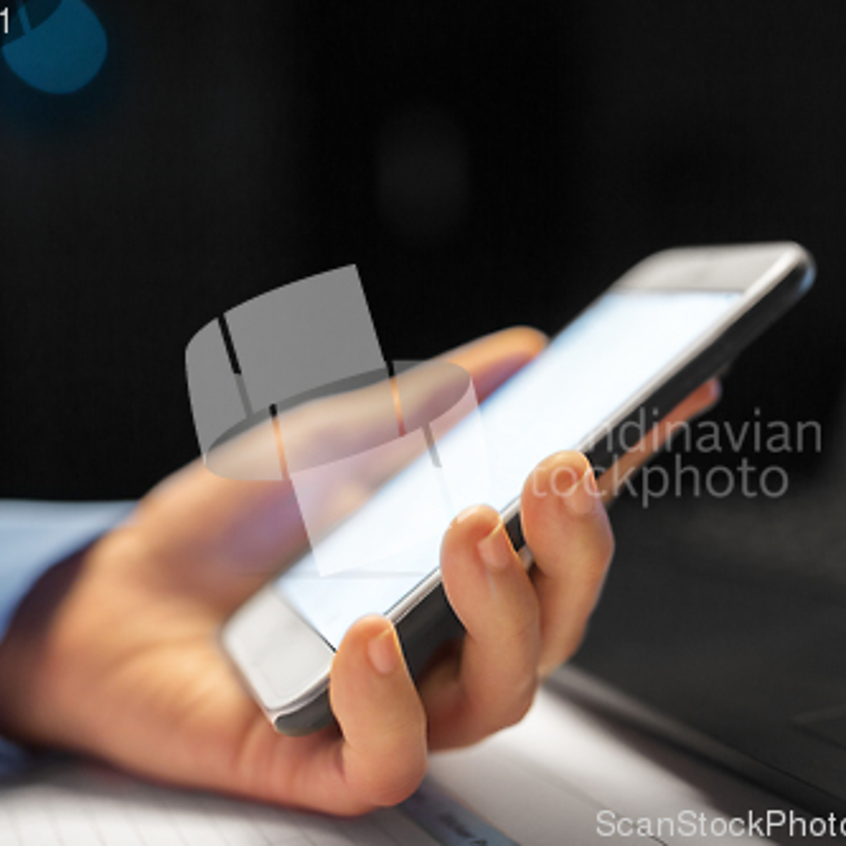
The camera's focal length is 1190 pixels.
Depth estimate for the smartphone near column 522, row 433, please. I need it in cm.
21 cm.
